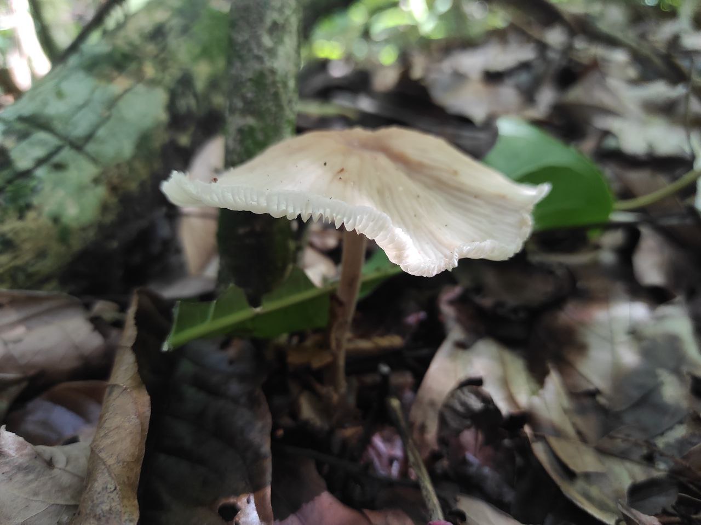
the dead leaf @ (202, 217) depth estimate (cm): 15.3
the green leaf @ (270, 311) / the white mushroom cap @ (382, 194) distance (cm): 3.6
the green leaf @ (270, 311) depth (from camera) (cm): 11.4
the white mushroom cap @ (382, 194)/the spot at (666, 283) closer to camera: white mushroom cap @ (382, 194)
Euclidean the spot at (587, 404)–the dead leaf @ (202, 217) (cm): 11.2
